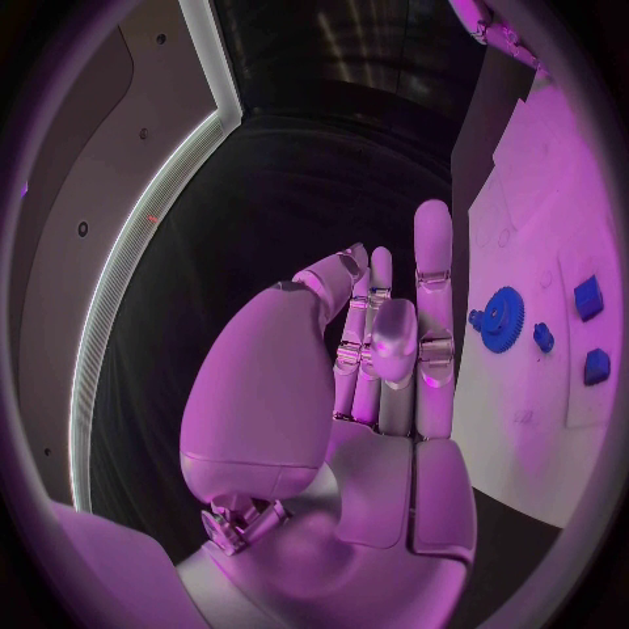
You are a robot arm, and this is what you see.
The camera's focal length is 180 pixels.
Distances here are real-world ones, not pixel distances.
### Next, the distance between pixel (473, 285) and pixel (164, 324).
1.117 meters

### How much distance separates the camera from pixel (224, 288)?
0.666 meters

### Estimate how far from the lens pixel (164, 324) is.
0.690 meters

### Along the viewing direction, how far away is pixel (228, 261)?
0.696 meters

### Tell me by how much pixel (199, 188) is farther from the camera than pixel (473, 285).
0.705 meters

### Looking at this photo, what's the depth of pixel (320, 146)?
0.796 meters

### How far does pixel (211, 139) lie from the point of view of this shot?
0.994 meters

